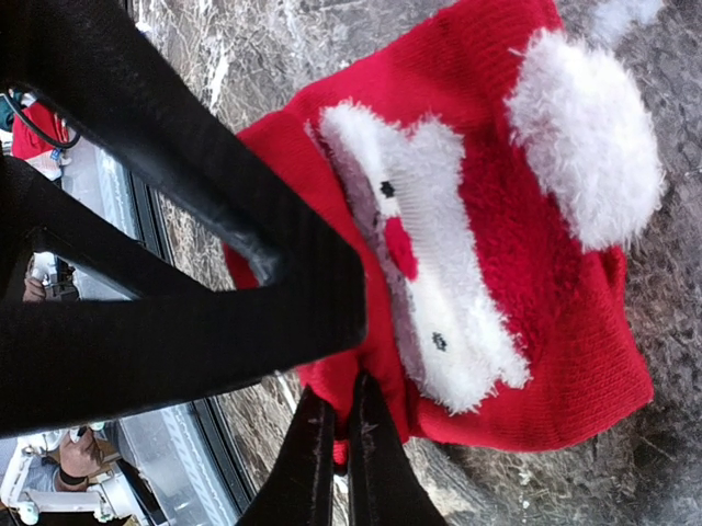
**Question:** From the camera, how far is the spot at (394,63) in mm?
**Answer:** 63

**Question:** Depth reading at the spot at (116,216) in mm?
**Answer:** 241

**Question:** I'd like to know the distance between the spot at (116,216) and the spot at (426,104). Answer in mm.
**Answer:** 253

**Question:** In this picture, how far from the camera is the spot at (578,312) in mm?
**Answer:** 49

